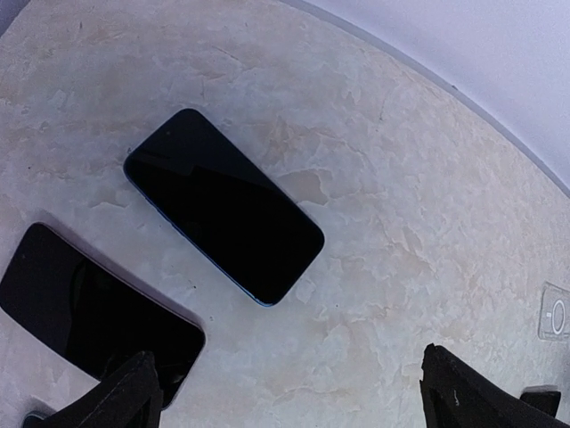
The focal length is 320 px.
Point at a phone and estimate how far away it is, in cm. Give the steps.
Pixel: (187, 168)
Endpoints: (151, 135), (299, 276)
Apparent size = √((299 - 151)² + (276 - 135)²) = 204 px
Real size ≈ 14.6 cm
Distance = focal length · real size / apparent size = 320 · 14.6 / 204 = 22.9 cm
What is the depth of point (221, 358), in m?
0.201
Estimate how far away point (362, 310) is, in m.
0.241
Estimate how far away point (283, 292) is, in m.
0.217
